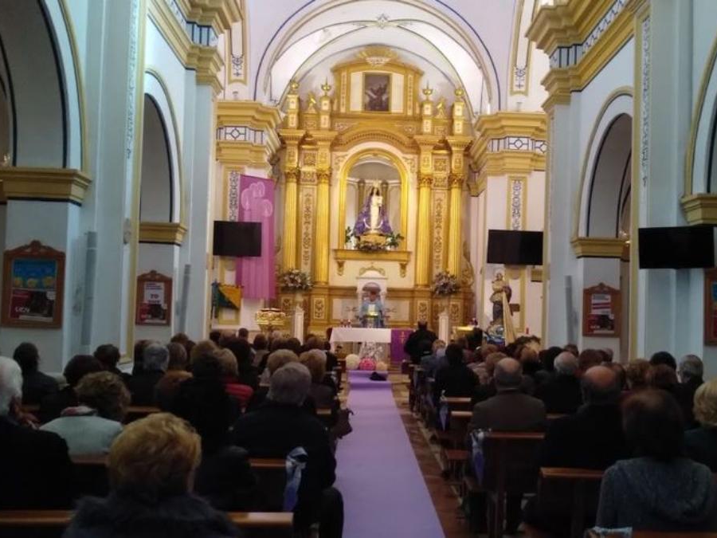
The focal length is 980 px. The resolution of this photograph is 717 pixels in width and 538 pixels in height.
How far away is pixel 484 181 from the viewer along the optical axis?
71.6 ft

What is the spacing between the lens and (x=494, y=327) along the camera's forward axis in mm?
18198

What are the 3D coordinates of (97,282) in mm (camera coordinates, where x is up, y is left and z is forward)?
(-129, 2480, 9438)

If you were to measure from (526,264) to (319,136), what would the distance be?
29.5ft

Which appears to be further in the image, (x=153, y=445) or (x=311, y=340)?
(x=311, y=340)

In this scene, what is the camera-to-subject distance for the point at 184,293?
13524 mm

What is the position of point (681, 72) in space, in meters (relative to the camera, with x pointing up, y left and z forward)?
(1.94, -3.19, 9.53)

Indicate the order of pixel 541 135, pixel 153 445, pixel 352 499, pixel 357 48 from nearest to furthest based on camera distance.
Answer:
pixel 153 445 → pixel 352 499 → pixel 541 135 → pixel 357 48

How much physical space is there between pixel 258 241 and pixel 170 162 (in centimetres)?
548

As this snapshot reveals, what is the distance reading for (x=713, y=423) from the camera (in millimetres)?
4352

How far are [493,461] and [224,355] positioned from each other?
2090mm

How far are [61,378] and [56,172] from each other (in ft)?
5.90

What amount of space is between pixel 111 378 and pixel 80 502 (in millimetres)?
2306

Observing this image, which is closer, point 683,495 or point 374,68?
point 683,495

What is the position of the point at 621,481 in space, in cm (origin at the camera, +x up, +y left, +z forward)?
(-75, -93, 343)

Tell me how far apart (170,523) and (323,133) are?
2263cm

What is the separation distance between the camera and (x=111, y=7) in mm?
9432

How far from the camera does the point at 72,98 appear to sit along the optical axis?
28.9 ft

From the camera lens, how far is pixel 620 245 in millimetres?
13084

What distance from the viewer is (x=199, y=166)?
13.9 m

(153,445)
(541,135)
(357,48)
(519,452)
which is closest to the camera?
(153,445)

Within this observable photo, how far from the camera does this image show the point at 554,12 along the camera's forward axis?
1344cm

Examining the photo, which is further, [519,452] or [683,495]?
[519,452]
